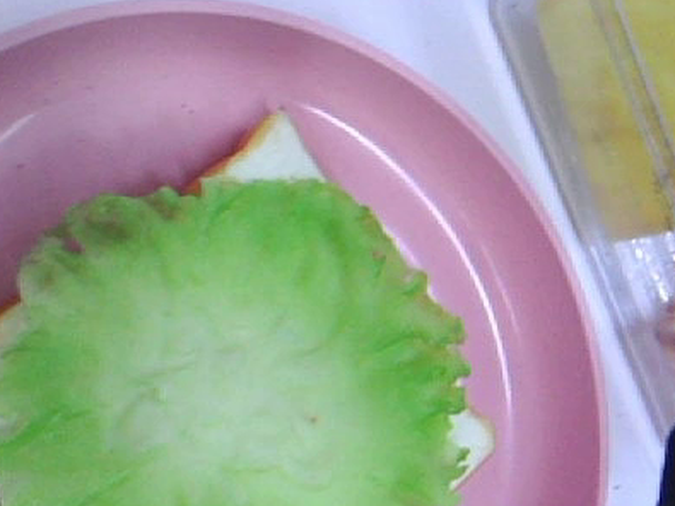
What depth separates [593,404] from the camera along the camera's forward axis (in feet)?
0.796

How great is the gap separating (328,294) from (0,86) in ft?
0.289

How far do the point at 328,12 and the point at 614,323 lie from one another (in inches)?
5.56

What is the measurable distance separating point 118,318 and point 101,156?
0.047 metres

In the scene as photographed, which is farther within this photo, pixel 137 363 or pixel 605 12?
pixel 605 12

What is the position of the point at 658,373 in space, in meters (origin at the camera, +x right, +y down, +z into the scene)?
(0.107, 0.040, 0.282)

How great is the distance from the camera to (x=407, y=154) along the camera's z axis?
0.238 meters

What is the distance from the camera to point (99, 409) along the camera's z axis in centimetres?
17.6

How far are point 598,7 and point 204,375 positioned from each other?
0.147 metres

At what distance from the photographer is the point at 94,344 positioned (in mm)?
177

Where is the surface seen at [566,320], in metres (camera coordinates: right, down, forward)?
(0.066, 0.020, 0.244)

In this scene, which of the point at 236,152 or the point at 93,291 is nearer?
the point at 93,291

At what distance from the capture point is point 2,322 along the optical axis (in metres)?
0.177

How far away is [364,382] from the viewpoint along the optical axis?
8.35 inches

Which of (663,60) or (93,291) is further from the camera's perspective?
(663,60)

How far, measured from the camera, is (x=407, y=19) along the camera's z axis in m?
0.261

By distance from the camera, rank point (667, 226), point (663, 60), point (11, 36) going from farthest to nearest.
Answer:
point (667, 226), point (663, 60), point (11, 36)

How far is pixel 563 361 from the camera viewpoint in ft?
0.811

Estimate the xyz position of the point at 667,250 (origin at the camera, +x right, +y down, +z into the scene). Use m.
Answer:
(0.098, -0.001, 0.254)

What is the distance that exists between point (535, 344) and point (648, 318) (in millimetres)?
50

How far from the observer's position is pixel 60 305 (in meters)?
0.174

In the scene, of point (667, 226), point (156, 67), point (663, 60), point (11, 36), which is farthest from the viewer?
point (667, 226)

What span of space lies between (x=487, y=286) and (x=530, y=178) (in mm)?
48
